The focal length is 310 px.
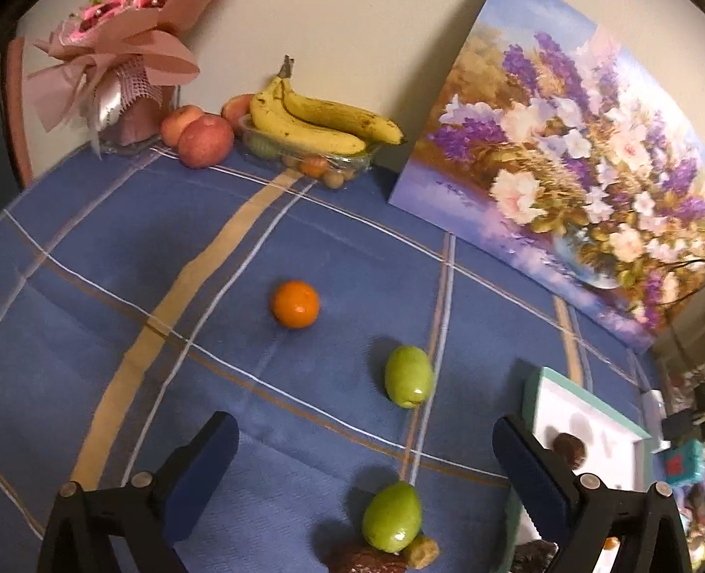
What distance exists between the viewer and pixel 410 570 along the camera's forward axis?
0.15 metres

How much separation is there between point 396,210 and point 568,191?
242 millimetres

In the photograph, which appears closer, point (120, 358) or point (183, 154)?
point (120, 358)

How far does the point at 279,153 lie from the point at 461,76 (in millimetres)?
251

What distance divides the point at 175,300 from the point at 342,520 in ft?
0.71

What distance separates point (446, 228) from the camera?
1.319ft

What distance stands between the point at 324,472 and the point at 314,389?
64 mm

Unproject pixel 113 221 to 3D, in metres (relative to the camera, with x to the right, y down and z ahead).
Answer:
(-0.266, -0.082, 0.262)

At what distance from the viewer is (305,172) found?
39.0 centimetres

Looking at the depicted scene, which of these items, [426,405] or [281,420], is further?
[426,405]

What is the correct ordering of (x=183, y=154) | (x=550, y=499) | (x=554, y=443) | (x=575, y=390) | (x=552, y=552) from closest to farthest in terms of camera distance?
(x=550, y=499) → (x=552, y=552) → (x=554, y=443) → (x=575, y=390) → (x=183, y=154)

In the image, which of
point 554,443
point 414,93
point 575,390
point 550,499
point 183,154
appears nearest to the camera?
point 550,499

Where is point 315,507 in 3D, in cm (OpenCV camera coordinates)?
(-2.7, 14.7, 16.7)

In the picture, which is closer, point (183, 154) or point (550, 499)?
point (550, 499)

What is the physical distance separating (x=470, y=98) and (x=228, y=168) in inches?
12.38

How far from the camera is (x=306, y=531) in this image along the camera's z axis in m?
0.15

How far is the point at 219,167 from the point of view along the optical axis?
36.2 cm

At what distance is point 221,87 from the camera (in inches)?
16.16

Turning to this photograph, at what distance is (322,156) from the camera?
360 mm

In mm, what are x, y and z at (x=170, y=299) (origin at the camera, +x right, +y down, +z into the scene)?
(-155, 7, 230)

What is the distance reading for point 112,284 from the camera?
0.22 m

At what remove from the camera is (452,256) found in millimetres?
370

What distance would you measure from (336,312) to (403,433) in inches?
4.63
